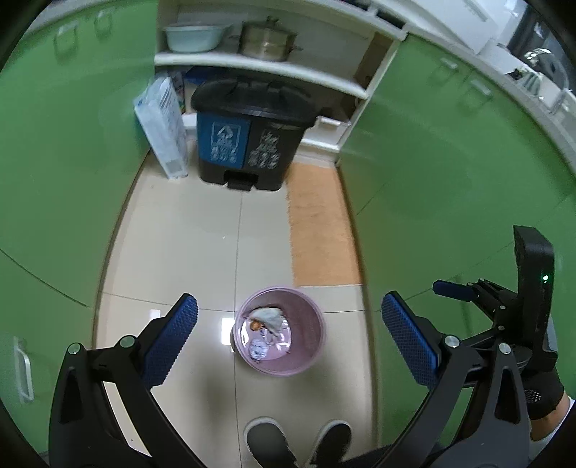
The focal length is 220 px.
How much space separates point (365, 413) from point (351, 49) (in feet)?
5.128

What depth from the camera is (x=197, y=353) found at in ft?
1.768

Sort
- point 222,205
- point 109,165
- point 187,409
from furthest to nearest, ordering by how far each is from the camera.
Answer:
1. point 222,205
2. point 109,165
3. point 187,409

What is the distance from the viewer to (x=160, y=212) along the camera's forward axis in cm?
72.9

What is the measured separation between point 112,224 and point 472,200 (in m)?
1.050

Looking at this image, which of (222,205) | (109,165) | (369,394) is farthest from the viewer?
(222,205)

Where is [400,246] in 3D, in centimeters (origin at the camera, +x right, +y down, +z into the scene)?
(34.0, 4.0, 60.5)

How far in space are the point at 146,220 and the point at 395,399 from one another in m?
1.039

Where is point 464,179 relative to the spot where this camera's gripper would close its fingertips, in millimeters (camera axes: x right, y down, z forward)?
(411, -158, 250)

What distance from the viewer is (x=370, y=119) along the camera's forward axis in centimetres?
78.4

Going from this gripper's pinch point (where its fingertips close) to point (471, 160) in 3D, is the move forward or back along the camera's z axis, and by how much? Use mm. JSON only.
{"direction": "forward", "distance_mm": 227}

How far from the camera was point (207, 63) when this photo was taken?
0.633 m

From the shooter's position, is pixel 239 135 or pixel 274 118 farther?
pixel 239 135

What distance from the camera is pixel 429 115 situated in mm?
475

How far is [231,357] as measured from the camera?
56.2 cm

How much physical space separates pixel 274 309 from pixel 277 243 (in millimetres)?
256

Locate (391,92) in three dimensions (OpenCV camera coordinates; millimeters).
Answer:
(388, -525, 638)

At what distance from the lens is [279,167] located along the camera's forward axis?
79.9 cm

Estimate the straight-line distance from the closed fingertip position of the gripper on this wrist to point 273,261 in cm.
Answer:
63.2

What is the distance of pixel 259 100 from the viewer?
1.975ft

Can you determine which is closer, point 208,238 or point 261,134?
point 261,134

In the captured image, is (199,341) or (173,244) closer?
(199,341)

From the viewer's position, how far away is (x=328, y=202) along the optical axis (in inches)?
37.98

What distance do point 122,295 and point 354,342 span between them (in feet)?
2.612

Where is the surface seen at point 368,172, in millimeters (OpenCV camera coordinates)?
(317, -236, 806)

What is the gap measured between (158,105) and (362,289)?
0.965 m

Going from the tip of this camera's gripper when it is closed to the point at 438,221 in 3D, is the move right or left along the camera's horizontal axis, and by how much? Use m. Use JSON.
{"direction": "right", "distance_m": 0.382}
